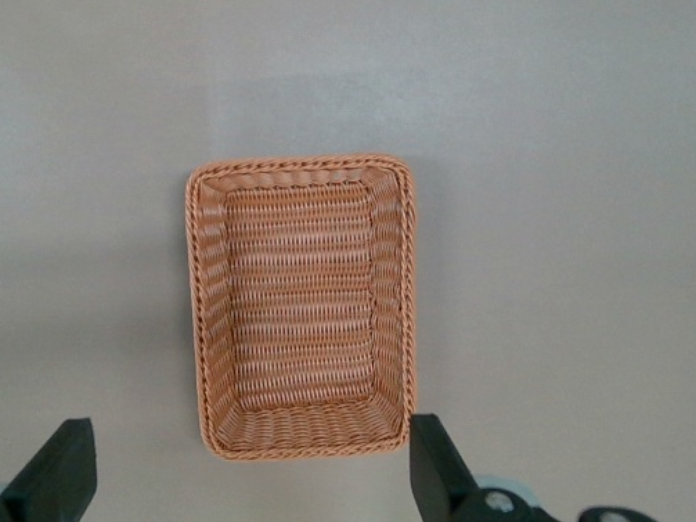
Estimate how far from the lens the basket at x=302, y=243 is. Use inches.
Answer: 25.1
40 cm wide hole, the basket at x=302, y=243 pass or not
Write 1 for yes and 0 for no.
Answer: 1
